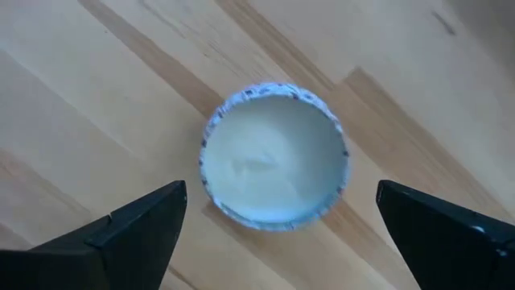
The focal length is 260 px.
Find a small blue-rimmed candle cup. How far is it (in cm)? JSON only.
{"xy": [273, 154], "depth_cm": 11.2}
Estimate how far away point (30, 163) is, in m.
0.143
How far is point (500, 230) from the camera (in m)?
0.064
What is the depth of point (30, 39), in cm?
12.5
